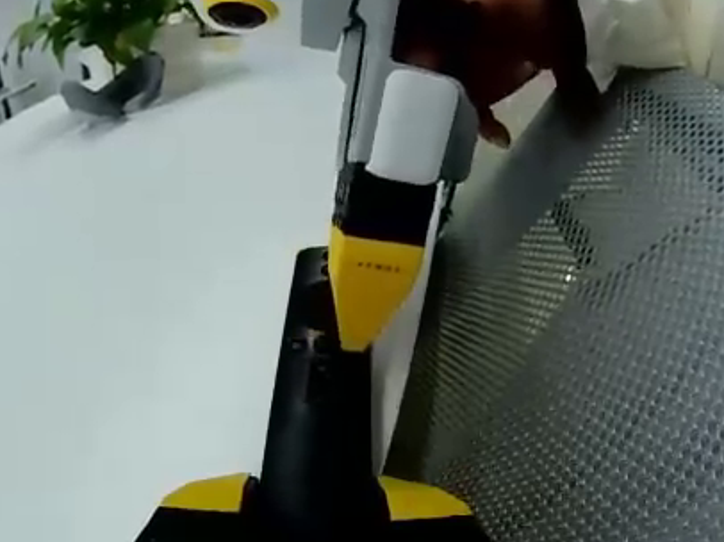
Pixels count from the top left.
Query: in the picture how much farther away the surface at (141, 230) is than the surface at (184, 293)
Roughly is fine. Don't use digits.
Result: four centimetres
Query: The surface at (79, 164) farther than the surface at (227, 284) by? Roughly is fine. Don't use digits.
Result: thirteen centimetres
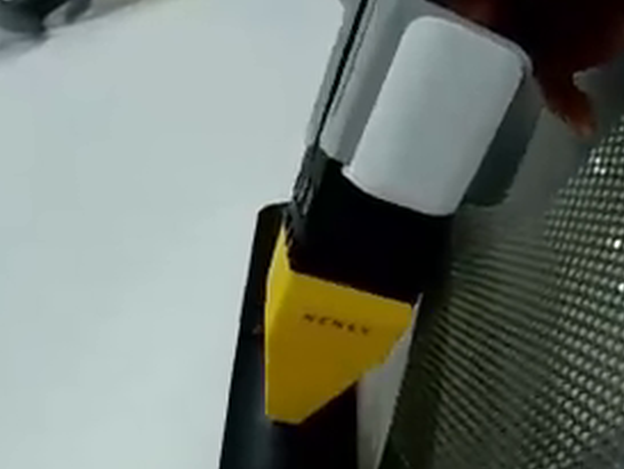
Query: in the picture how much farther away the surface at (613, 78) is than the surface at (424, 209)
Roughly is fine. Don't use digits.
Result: six centimetres
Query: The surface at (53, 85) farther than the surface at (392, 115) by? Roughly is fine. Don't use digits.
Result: twenty-six centimetres
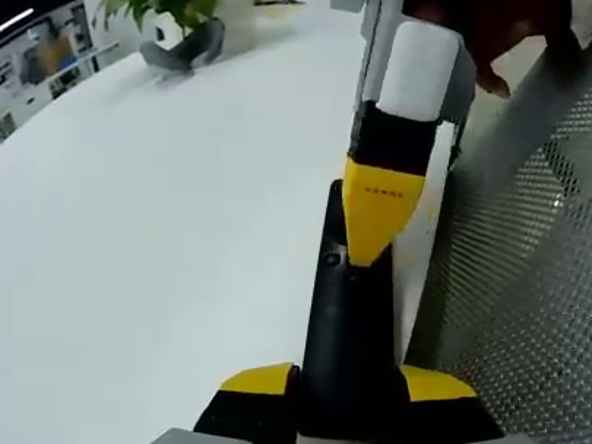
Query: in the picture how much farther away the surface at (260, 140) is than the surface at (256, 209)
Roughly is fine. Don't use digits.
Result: seven centimetres
